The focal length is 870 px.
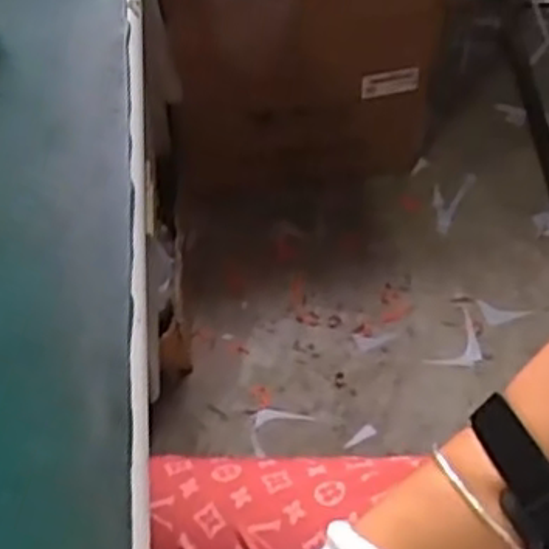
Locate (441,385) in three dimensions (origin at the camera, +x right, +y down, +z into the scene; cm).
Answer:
(21.3, 13.8, 118.3)

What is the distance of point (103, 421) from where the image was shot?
1.192ft

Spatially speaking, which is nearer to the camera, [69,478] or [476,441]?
[69,478]

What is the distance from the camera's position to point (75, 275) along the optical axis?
1.292 feet

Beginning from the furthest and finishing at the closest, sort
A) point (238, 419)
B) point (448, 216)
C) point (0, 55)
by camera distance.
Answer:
1. point (448, 216)
2. point (238, 419)
3. point (0, 55)

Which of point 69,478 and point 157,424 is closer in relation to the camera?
point 69,478

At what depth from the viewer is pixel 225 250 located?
1273 mm

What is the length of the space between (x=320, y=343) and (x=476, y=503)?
841mm

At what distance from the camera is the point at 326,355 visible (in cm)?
122.5

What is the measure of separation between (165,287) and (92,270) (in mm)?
715

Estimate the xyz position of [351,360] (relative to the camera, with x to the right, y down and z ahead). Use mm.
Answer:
(101, 111, 1218)

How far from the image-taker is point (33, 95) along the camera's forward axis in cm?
44.6

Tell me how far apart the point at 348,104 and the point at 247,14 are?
26.6cm

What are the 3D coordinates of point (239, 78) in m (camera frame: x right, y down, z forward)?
(-0.046, -0.259, 1.125)

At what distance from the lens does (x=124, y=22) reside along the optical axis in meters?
0.477

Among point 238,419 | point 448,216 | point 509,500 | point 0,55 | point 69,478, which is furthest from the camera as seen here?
point 448,216

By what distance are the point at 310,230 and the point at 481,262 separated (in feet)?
0.831

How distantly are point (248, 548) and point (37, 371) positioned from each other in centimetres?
24.9

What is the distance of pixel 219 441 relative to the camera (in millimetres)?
1169

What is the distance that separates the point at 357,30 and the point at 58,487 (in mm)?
897

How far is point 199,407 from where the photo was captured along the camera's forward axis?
3.887ft

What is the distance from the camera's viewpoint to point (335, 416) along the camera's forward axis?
1.175 meters

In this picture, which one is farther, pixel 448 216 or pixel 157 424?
pixel 448 216
